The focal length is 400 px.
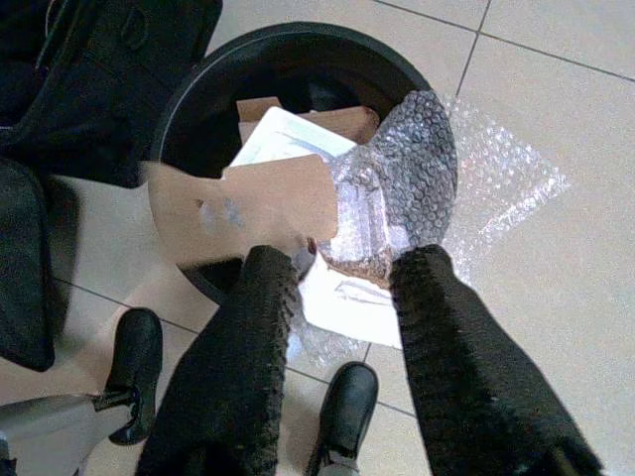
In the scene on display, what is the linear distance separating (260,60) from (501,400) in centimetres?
33.1

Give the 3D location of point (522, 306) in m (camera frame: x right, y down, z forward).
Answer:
(0.281, 0.099, 0.551)

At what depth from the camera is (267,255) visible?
0.10m

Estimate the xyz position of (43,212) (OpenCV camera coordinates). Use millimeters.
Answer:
(-280, -23, 407)

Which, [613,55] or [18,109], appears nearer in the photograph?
[18,109]

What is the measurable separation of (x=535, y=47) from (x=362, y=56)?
0.39 m

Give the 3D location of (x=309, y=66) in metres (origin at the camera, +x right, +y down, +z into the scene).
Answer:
(-0.008, -0.148, 0.352)

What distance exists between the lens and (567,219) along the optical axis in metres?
0.56

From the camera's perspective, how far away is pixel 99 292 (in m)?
0.57

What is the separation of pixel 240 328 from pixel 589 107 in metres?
0.66

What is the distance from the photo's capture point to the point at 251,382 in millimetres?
62

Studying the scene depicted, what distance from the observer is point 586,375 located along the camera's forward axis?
53.8cm

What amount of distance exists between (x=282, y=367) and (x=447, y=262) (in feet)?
0.15

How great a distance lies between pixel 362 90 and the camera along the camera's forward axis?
36.1 cm

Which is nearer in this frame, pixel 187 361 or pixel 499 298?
pixel 187 361

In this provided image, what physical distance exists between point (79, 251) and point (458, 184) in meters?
0.53

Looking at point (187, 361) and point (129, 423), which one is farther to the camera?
point (129, 423)

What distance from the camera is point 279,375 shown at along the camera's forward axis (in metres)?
0.07

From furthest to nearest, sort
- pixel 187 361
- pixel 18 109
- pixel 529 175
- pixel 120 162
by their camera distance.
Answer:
1. pixel 120 162
2. pixel 18 109
3. pixel 529 175
4. pixel 187 361

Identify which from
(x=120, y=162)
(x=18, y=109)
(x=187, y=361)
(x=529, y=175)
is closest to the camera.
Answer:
(x=187, y=361)

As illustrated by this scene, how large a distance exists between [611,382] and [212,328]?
0.65 m

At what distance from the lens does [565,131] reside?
1.831ft

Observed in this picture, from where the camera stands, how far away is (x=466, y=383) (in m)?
0.06
